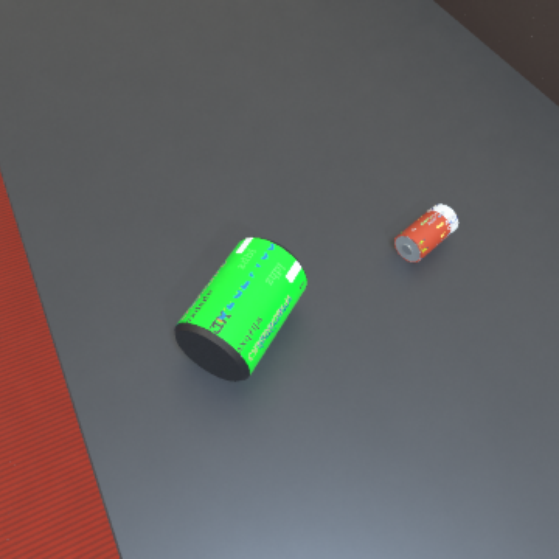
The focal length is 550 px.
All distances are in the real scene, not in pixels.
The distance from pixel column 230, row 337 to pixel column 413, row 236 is 222 millimeters.
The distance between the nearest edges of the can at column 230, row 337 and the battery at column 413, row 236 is 116 millimeters.
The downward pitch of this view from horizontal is 56 degrees.
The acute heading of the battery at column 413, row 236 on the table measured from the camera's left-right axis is 44 degrees.
